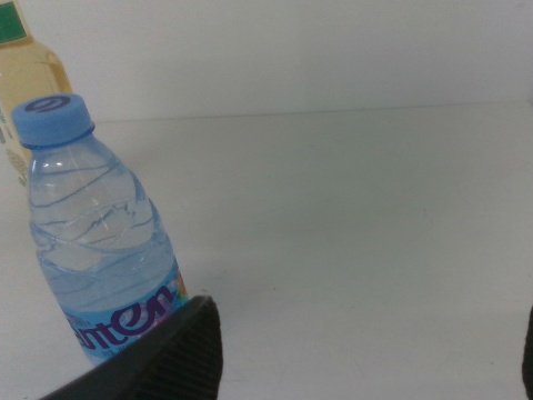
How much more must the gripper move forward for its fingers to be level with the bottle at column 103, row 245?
12.5 centimetres
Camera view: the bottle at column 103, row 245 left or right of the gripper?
left
